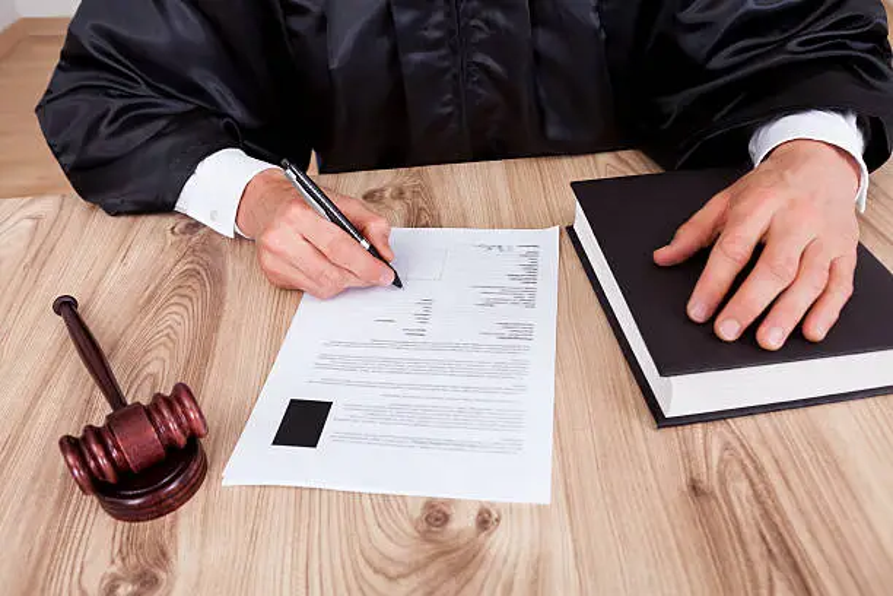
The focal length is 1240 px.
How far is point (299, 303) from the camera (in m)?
0.991
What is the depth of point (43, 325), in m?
0.991
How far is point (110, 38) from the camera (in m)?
1.121
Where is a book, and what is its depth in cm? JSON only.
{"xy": [690, 345], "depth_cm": 84.4}
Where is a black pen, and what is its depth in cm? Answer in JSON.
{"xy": [330, 211], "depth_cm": 100.0}
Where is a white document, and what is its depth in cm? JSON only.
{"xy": [419, 377], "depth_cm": 90.1}
